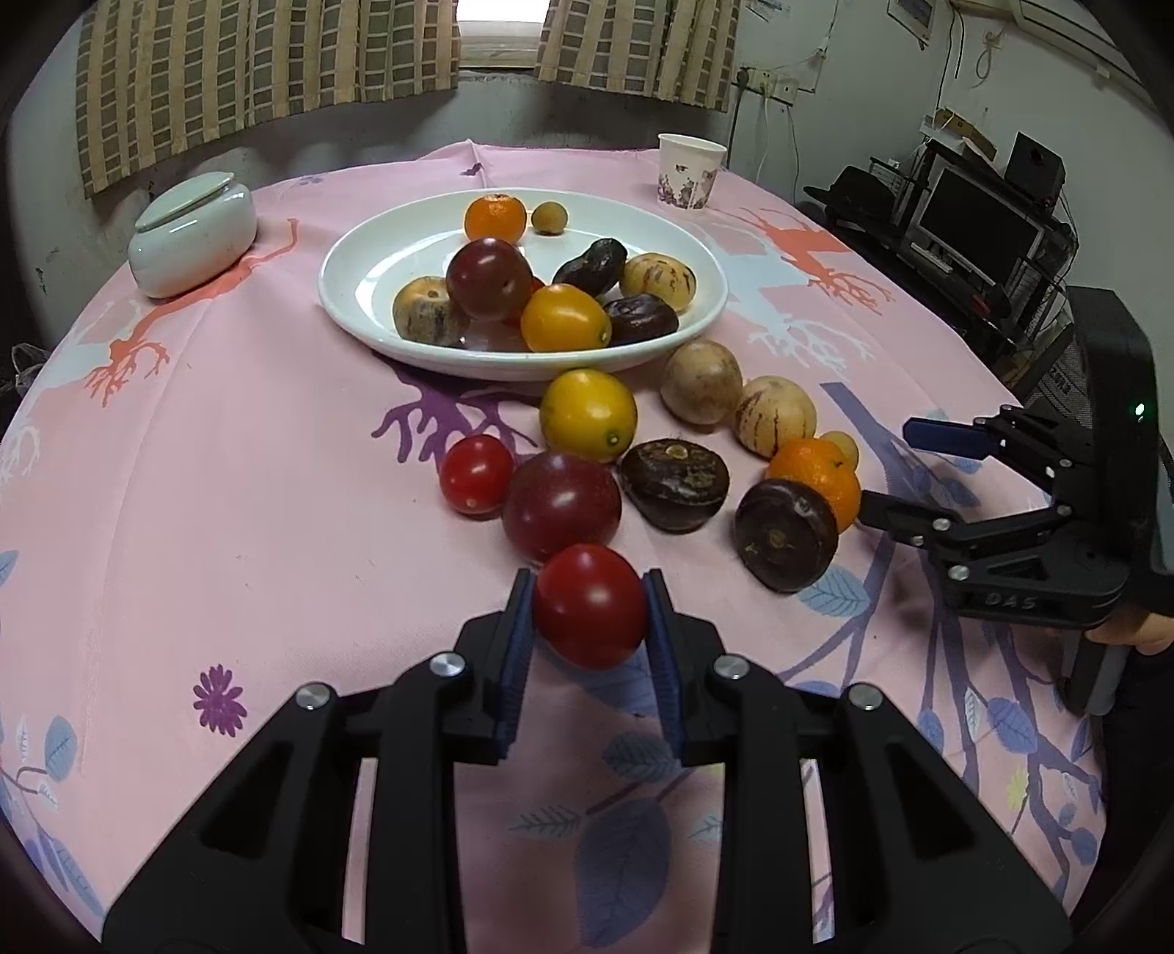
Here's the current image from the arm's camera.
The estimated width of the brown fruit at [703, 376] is 37 mm.
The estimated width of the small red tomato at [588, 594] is 28 mm.
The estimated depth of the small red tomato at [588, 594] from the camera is 103 mm.
